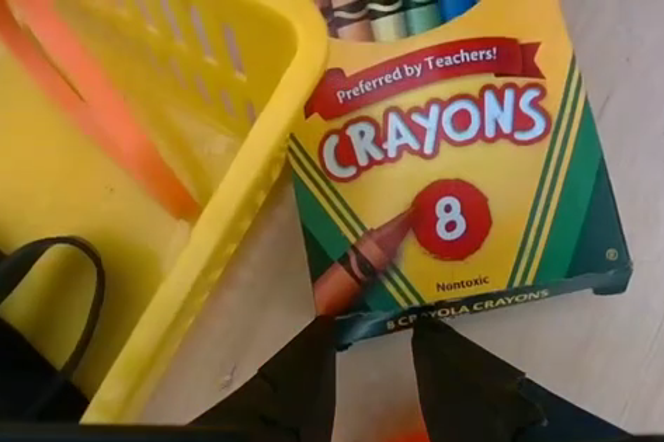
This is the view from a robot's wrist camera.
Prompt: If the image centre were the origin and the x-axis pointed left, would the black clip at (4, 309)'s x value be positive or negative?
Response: Positive.

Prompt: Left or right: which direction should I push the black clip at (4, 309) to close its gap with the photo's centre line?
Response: Right.

